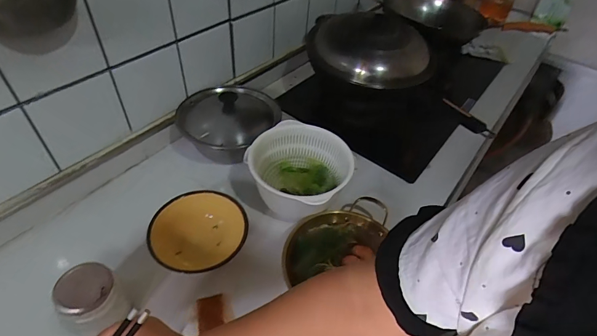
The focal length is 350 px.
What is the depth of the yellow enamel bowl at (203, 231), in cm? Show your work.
Edges: (147, 231), (248, 231)
Actual size ~ 18.6 cm
Apparent size = 248 - 147 = 101 px
Depth = focal length * actual size / apparent size = 350 * 18.6 / 101 = 64.5 cm
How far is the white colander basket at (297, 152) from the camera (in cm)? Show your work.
Edges: (261, 199), (343, 141)
Actual size ~ 21.1 cm
Apparent size = sqrt((343 - 261)**2 + (199 - 141)**2) = 100 px
Depth = focal length * actual size / apparent size = 350 * 21.1 / 100 = 73.9 cm
